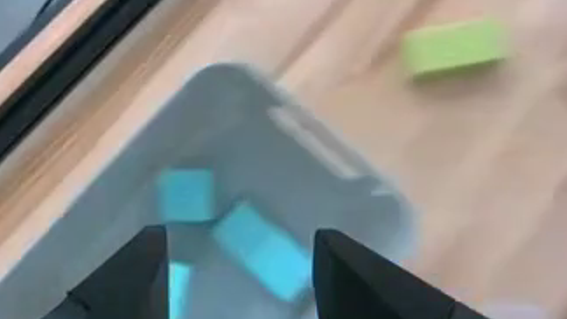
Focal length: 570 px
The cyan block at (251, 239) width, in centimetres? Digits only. 3.2
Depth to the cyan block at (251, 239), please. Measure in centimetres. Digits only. 33.9
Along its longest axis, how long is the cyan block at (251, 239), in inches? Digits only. 2.4
